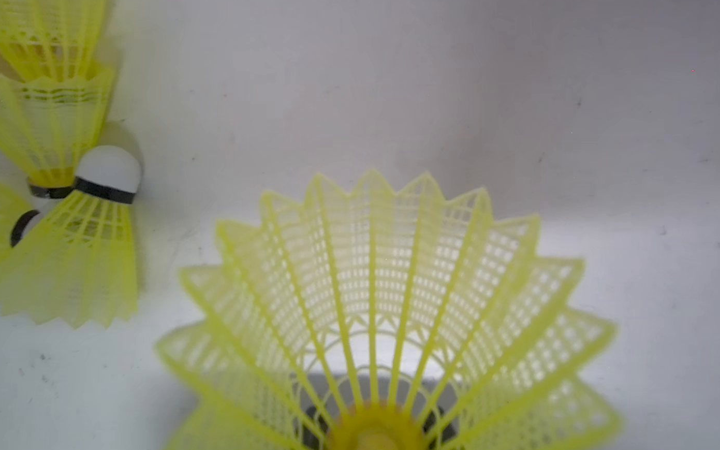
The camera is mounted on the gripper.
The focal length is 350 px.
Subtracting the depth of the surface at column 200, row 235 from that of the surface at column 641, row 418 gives -45 mm.
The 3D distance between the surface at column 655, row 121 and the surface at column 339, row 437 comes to 161 mm.
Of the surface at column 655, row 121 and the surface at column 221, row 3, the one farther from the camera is the surface at column 221, row 3.
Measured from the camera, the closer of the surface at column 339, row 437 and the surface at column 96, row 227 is the surface at column 339, row 437.
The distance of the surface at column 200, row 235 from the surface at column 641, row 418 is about 214 mm.
